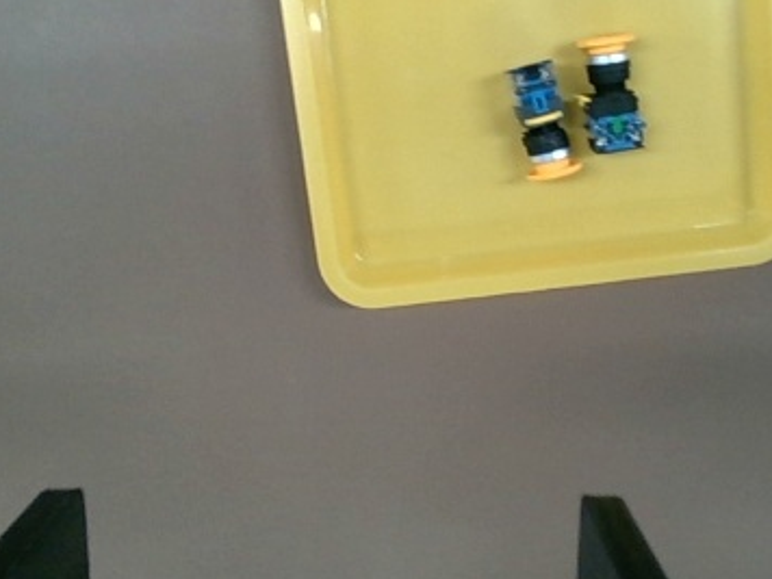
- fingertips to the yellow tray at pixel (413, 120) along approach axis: 440 mm
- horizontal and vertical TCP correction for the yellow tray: Right by 27 mm; up by 72 mm
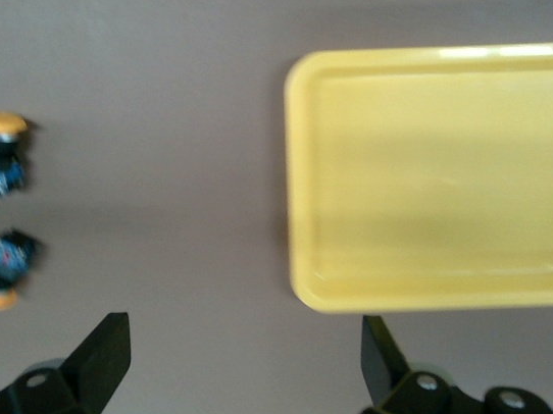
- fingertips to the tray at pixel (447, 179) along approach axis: 248 mm
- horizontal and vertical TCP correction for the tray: Right by 191 mm; up by 31 mm
